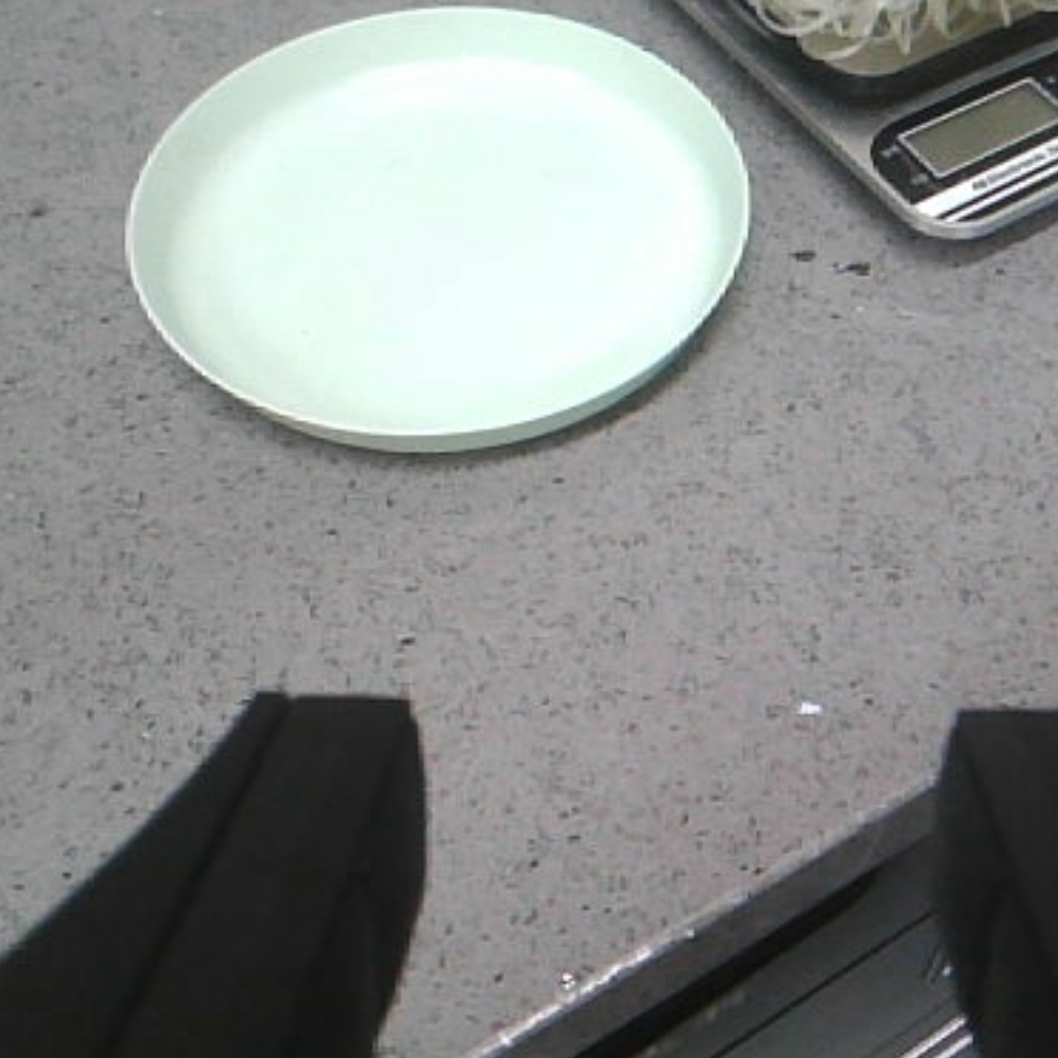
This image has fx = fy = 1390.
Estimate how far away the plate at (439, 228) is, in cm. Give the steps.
Real span ≈ 17.9 cm
Edges: (129, 230), (746, 230)
Span in pixels = 746 - 129 = 617 px
Depth = focal length * real span / span in pixels = 1390 * 17.9 / 617 = 40.3 cm
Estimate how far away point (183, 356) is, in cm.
37.6
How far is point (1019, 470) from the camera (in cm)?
38.5
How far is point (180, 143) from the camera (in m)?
0.430
